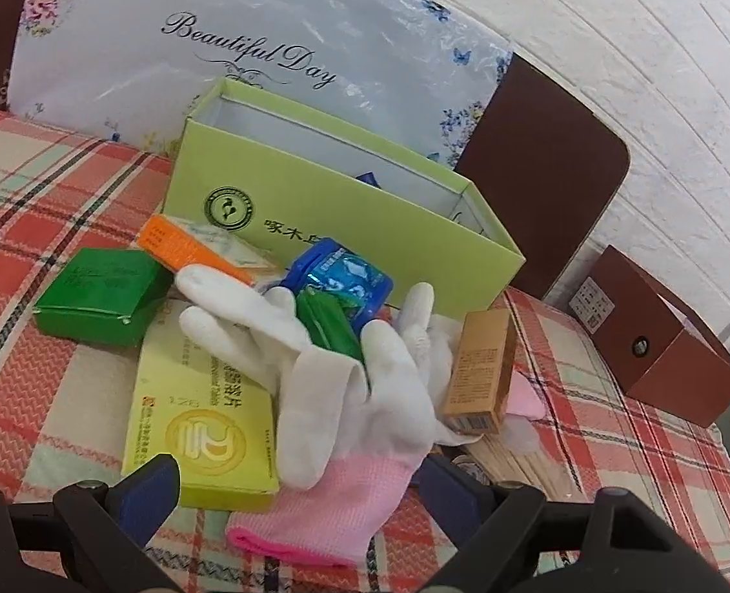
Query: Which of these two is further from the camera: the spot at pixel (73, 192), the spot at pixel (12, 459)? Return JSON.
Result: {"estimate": "spot at pixel (73, 192)"}
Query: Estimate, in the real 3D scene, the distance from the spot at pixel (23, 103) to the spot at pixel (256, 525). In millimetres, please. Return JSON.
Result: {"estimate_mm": 481}
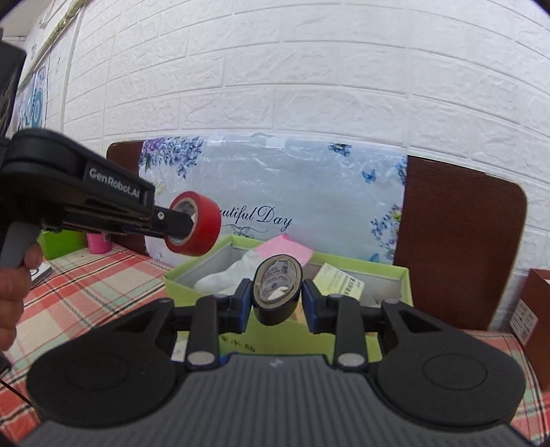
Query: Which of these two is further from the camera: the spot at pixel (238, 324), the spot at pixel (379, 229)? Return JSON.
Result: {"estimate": "spot at pixel (379, 229)"}
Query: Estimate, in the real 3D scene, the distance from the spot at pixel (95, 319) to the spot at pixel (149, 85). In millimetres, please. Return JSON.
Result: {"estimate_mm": 466}
